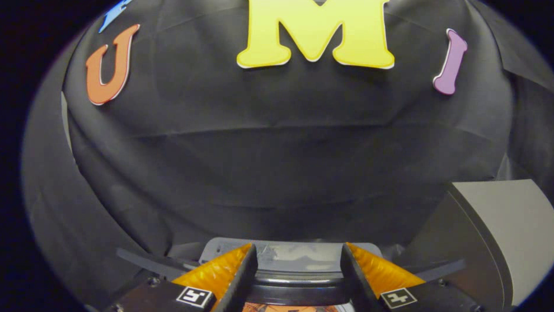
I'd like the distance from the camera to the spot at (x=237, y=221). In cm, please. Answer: 65cm
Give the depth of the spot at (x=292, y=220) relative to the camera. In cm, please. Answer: 63cm
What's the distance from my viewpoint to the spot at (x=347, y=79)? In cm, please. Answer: 37cm
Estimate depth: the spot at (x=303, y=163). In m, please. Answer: 0.50m
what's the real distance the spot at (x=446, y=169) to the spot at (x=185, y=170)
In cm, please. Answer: 90cm
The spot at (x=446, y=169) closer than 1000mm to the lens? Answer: Yes
